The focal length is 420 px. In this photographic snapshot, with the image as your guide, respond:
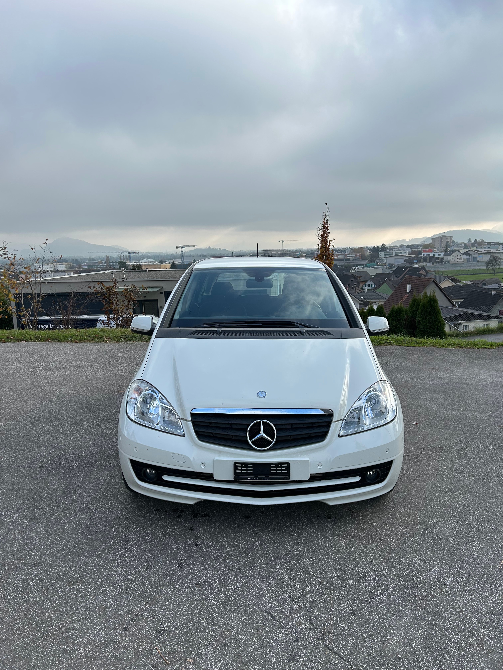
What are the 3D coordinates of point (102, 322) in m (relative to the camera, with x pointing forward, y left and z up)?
(13.16, 4.67, 0.39)

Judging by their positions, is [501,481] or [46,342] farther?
[46,342]

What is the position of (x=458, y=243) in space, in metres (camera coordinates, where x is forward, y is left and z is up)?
(64.94, -32.05, 14.23)

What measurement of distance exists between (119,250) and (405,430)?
230 ft

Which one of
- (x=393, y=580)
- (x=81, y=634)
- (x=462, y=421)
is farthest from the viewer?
(x=462, y=421)

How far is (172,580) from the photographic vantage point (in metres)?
2.12

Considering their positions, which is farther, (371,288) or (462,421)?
(371,288)

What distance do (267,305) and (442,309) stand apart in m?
43.6

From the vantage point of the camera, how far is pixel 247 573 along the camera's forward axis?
85.7 inches

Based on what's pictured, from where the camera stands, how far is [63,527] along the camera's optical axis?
2.56 meters

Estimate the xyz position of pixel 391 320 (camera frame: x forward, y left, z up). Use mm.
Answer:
(19203, -6421, 650)

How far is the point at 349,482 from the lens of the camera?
2414 millimetres

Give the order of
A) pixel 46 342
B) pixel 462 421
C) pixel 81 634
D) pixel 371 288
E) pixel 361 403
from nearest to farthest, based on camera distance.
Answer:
pixel 81 634
pixel 361 403
pixel 462 421
pixel 46 342
pixel 371 288

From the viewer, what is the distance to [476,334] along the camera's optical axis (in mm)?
29156

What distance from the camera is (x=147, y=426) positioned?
249 centimetres

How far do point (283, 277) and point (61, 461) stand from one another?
8.01ft

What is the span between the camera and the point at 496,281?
5884cm

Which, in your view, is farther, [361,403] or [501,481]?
[501,481]

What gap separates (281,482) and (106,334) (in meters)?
7.41

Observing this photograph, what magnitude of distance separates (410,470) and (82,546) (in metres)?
2.41

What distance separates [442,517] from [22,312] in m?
11.7

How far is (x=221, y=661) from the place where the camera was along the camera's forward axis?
1688mm

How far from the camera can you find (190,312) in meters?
3.43
